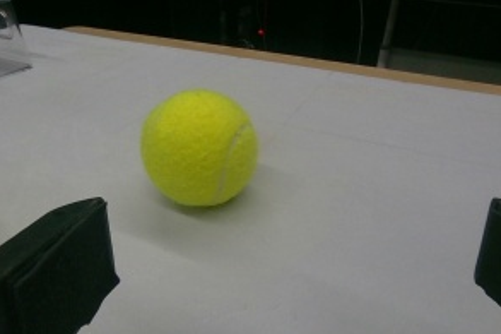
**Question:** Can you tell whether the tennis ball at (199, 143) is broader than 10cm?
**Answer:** no

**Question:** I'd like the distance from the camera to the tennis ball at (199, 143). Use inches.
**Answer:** 7.3

